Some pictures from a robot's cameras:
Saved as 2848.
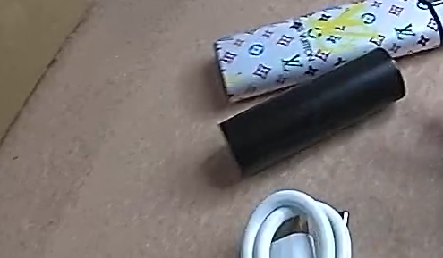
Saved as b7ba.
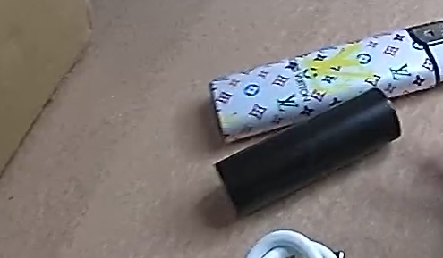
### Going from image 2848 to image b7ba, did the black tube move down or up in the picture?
Down

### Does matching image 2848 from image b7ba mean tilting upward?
No

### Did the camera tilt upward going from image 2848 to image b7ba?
Yes

